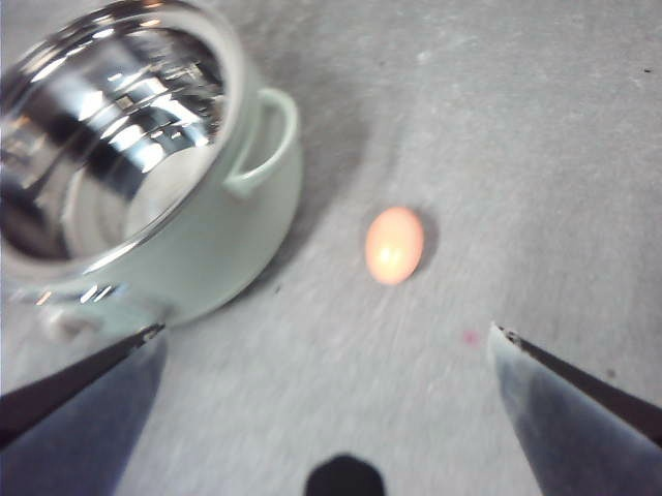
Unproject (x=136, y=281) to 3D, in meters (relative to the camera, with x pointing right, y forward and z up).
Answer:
(-0.132, 0.304, -0.023)

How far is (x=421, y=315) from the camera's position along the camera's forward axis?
1.144 ft

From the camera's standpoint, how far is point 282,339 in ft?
1.221

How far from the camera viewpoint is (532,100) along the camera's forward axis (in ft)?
1.280

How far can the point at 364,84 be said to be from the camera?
448 millimetres

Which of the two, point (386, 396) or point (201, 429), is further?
point (201, 429)

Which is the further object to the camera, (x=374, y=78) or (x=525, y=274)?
(x=374, y=78)

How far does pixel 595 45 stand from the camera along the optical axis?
0.394m

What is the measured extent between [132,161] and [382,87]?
0.238 meters

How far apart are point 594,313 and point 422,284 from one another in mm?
117

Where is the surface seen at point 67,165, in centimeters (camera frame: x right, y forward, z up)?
(-22.4, 38.6, 6.7)

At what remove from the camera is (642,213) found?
0.332 meters

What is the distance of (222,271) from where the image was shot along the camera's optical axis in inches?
13.39

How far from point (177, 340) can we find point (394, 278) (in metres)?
0.195

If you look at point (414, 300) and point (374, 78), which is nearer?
point (414, 300)

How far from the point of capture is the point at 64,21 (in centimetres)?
62.9

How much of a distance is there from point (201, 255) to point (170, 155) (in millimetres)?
162

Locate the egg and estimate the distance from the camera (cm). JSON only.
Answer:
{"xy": [393, 245], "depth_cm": 33.9}
